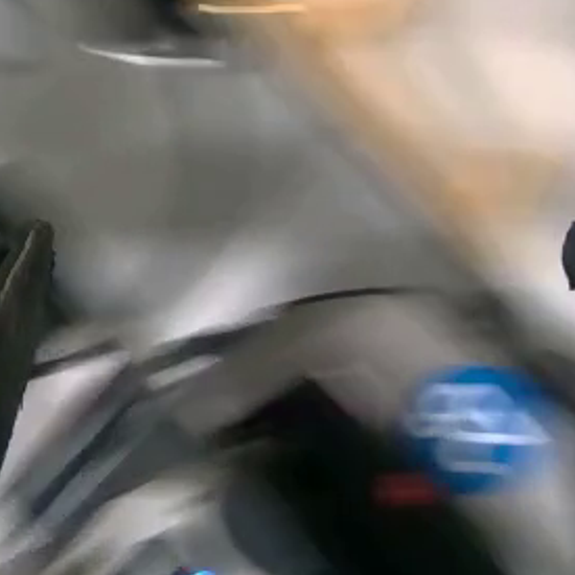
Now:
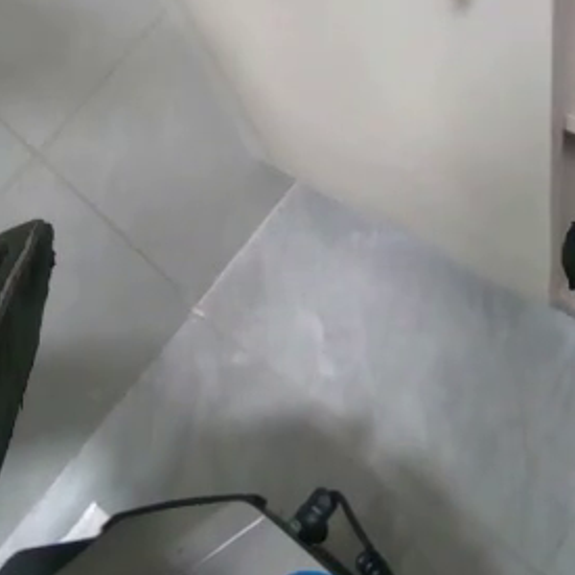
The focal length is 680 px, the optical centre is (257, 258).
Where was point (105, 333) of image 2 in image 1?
[275, 136]
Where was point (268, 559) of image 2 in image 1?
[438, 351]
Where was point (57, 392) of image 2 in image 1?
[227, 193]
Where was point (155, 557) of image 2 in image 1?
[320, 343]
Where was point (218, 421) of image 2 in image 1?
[388, 233]
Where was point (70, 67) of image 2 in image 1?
out of view
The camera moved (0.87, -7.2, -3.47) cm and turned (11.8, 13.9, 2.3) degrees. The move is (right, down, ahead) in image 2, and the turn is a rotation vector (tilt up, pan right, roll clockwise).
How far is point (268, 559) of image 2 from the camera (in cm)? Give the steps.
Same point in image 1: (438, 351)
Lens distortion: small
With the camera's turn undone = (438, 351) rotated by (-11.8, -13.9, -2.3) degrees = (279, 490)
Parallax in y = 490 − 559 = -69 px
Pixels from centre = 490 − 258 = 232 px
Depth = (focal length × move down − pixels from centre × move ahead) / parallax = (680 × (-7.2) − 232 × (-3.47)) / (-69) = (-4896 − (-805.04)) / (-69) = -4090.96 / (-69) = 59.3 cm
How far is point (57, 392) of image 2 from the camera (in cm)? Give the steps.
Same point in image 1: (227, 193)
Lens distortion: small
With the camera's turn undone = (227, 193) rotated by (-11.8, -13.9, -2.3) degrees = (56, 339)
Parallax in y = 339 − 392 = -53 px
Pixels from centre = 339 − 258 = 81 px
Depth = (focal length × move down − pixels from centre × move ahead) / parallax = (680 × (-7.2) − 81 × (-3.47)) / (-53) = (-4896 − (-281.07)) / (-53) = -4614.93 / (-53) = 87.1 cm
